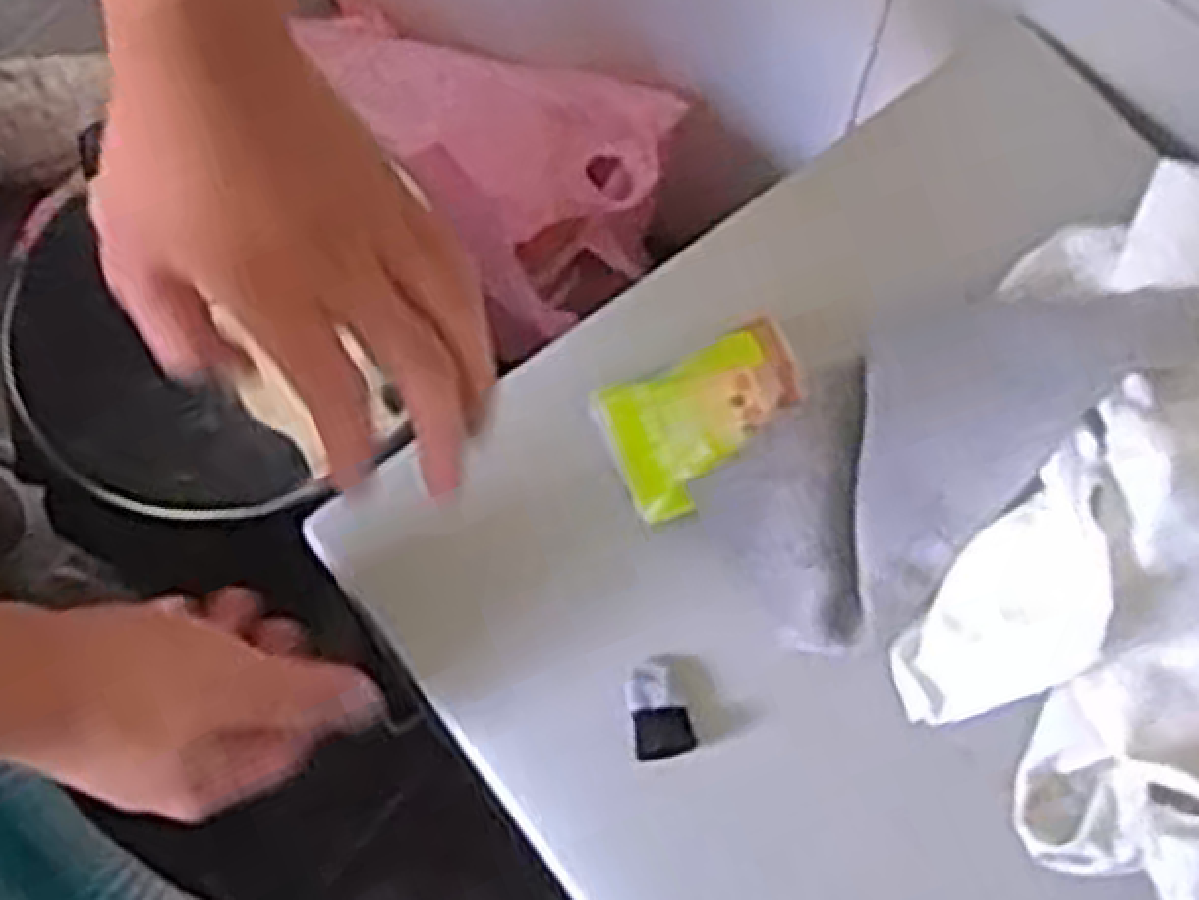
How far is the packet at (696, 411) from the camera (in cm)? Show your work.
Edge pixels: (616, 464), (799, 378)
True span ≈ 7.2 cm
Span in pixels = √((799 - 616)² + (464 - 378)²) = 202 px
Focal length ≈ 1550 px
Distance = focal length × true span / span in pixels = 1550 × 7.2 / 202 = 55.2 cm
